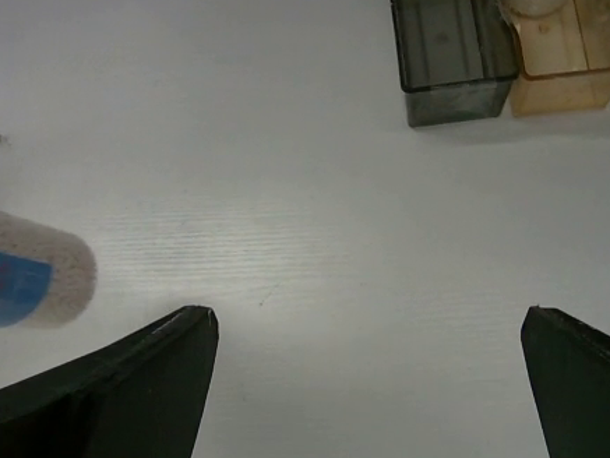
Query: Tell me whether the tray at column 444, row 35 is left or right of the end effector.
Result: right
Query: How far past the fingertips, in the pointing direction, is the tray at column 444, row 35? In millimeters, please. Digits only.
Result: 339
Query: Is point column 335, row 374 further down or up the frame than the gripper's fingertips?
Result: down
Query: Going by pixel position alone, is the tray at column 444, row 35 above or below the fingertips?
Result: above
